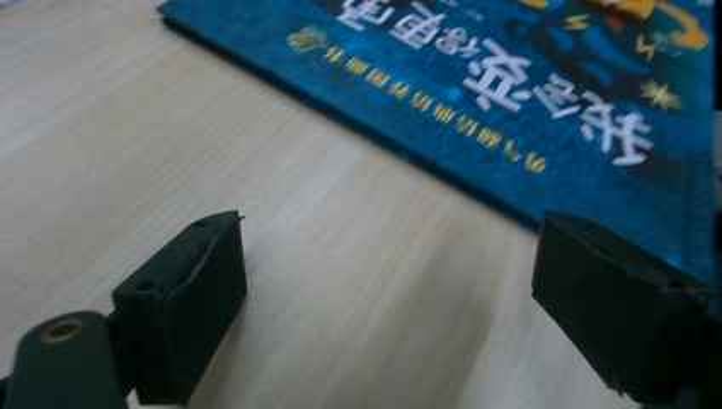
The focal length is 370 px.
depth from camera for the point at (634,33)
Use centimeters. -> 20.6 cm
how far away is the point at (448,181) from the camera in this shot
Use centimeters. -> 13.8 cm
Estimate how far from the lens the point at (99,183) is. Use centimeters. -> 11.1 cm
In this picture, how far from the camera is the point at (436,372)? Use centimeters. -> 10.2 cm
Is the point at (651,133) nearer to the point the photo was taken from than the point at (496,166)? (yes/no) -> no
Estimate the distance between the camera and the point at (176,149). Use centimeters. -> 12.2 cm
